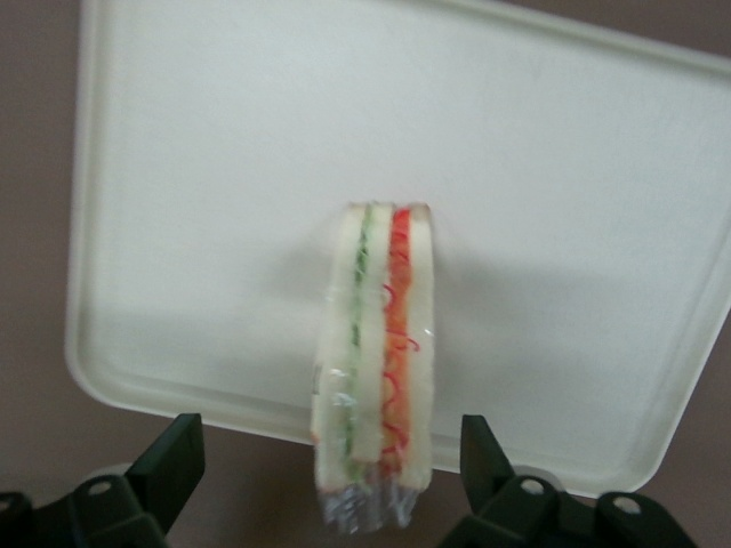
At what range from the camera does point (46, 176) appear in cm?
25.4

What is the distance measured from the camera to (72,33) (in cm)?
23.5

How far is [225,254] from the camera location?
26.2 centimetres

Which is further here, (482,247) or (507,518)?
(482,247)

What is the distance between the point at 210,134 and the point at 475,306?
18.2 centimetres

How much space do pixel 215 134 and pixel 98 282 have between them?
11.6 centimetres

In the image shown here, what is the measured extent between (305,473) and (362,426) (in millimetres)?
118

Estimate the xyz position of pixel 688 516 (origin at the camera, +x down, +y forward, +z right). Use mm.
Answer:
(164, 306, 221)

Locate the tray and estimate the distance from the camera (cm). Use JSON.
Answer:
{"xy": [205, 170], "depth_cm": 25.0}

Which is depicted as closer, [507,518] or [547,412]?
[507,518]

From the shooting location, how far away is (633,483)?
0.30m

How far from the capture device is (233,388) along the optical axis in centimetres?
28.4

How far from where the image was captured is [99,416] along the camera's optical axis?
0.960ft

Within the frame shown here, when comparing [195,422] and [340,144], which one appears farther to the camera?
[340,144]

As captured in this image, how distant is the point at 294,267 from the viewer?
0.865 ft

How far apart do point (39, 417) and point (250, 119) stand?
0.24 meters

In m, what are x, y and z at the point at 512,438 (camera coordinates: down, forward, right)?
(0.105, 0.292, 0.095)

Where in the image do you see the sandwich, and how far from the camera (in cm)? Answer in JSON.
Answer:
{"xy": [377, 343], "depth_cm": 22.0}

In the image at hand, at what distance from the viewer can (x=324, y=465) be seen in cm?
21.4
